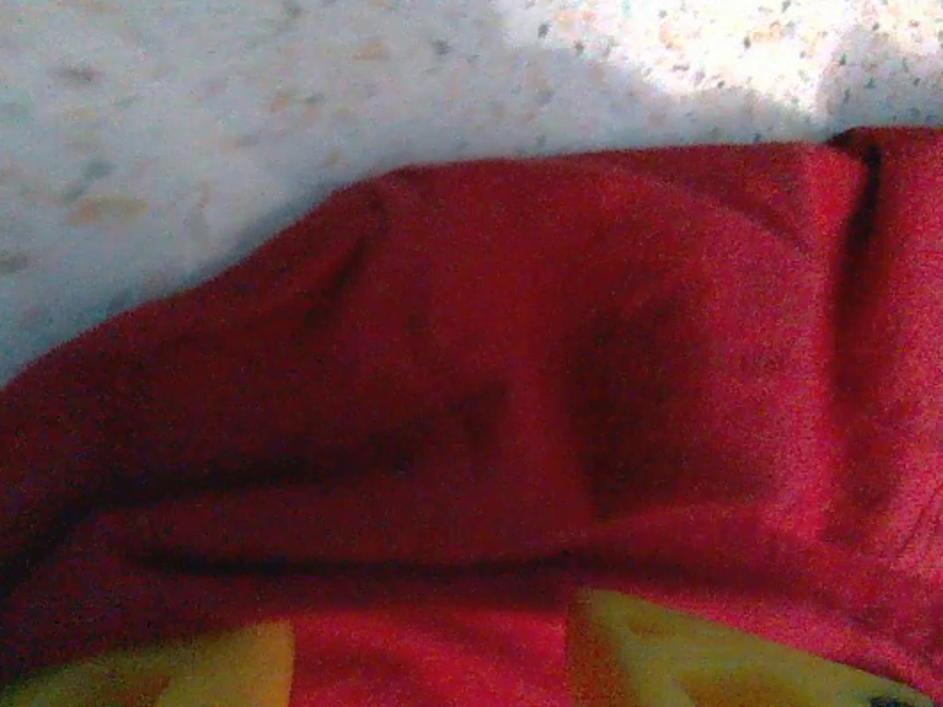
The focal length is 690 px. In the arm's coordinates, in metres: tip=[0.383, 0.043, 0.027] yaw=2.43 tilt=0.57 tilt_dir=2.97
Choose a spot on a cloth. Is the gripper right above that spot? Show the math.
Cloth: pixel (679, 377)
Where the gripper would land: (404, 604)
Error right in the picture ≈ 0.043 m
Error up in the picture ≈ 0.030 m
Picture right, in the arm's axes = (cos(yaw), sin(yaw)) = (cos(2.43), sin(2.43)) = (-0.757, 0.653)
Picture up, in the arm's axes = (-sin(yaw), cos(yaw)) = (-0.653, -0.757)
Move = error right × picture right + error up × picture up = 0.043 × (-0.757, 0.653) + 0.030 × (-0.653, -0.757) = (-0.052, 0.005) m
Target = tip + move = (0.383, 0.043) + (-0.052, 0.005) = (0.331, 0.048) m
Distance to move = √((-0.052)² + 0.005²) = 0.052 m
Lined up (within 0.02 m)? 0.052 ≥ 0.02, so no
